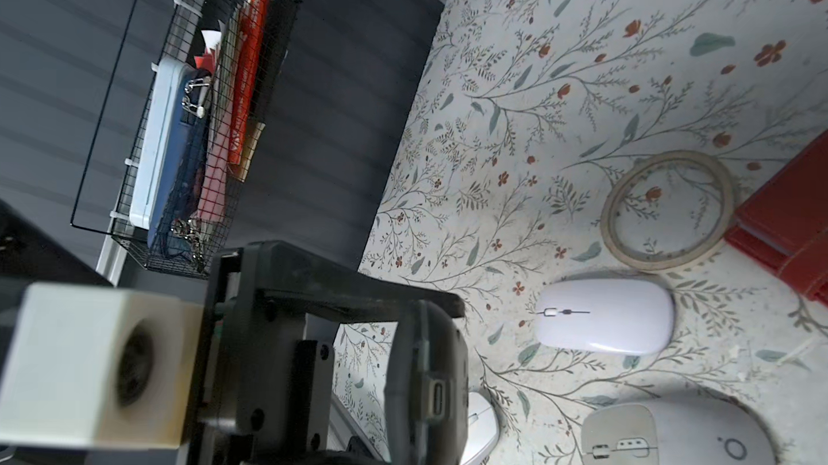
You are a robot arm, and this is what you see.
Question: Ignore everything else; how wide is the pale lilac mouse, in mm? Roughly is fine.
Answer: 54

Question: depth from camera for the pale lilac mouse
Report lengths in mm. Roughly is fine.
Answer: 304

